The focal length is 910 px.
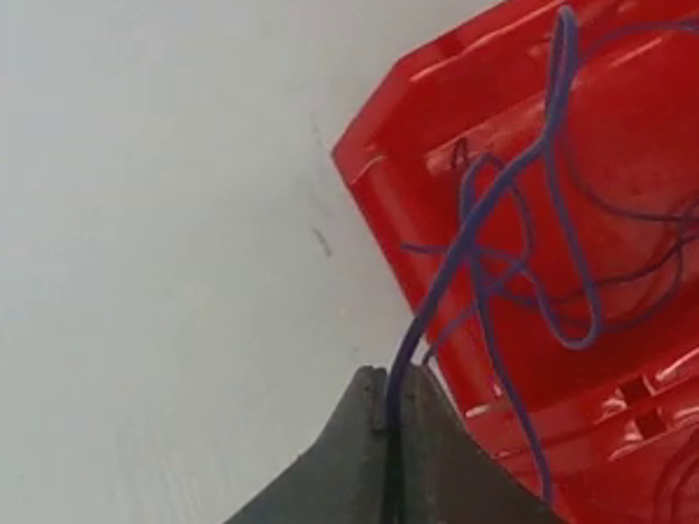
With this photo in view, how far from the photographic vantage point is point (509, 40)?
0.268 meters

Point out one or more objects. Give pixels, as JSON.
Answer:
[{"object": "thin purple cable", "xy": [555, 78]}]

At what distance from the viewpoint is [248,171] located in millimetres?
363

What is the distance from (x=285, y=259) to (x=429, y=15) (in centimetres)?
10.9

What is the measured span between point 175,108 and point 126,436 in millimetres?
134

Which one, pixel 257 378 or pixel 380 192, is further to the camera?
pixel 257 378

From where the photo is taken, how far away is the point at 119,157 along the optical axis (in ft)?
1.238

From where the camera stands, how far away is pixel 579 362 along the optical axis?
1.057ft

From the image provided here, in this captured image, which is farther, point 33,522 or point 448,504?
point 33,522

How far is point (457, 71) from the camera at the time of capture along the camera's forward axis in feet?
0.904

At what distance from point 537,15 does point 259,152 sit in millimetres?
138

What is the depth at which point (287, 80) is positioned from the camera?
0.360 metres

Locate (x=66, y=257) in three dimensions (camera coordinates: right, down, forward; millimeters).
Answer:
(-116, -2, 382)

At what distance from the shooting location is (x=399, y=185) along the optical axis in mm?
304

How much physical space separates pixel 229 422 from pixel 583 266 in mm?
149

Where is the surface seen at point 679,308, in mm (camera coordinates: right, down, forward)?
(117, 16, 314)

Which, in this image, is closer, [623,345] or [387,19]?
[623,345]

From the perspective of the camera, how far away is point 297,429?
35.2cm
